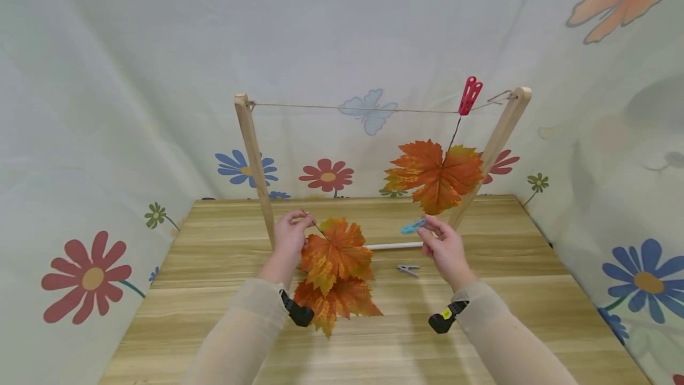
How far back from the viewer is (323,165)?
689mm

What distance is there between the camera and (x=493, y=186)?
2.696ft

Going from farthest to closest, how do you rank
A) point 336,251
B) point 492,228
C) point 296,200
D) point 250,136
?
point 296,200, point 492,228, point 336,251, point 250,136

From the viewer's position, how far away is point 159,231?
653mm

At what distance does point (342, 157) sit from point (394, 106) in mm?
193

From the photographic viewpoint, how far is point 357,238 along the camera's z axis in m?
0.578

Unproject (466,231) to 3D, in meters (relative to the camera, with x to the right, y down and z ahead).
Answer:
(0.333, 0.118, 0.737)

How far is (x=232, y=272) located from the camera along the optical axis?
0.631 metres

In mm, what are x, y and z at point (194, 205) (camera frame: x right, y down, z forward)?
(-474, 38, 810)

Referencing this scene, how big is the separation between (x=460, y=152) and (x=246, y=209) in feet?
2.114

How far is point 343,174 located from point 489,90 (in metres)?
0.395

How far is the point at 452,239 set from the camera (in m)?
0.476

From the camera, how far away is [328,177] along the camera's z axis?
731mm

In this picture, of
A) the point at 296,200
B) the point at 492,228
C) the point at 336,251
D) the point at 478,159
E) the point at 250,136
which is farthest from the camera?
the point at 296,200

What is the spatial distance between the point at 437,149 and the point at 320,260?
0.324 metres

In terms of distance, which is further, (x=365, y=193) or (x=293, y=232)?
(x=365, y=193)

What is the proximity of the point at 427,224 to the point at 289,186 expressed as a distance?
0.423 meters

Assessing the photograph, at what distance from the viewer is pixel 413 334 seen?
0.538m

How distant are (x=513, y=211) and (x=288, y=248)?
0.692 meters

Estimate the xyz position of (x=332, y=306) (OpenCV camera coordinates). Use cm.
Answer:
(-3.5, 27.2, 57.3)

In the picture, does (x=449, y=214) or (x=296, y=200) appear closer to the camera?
(x=449, y=214)

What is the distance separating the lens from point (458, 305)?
1.377 ft

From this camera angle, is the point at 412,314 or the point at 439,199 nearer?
the point at 439,199
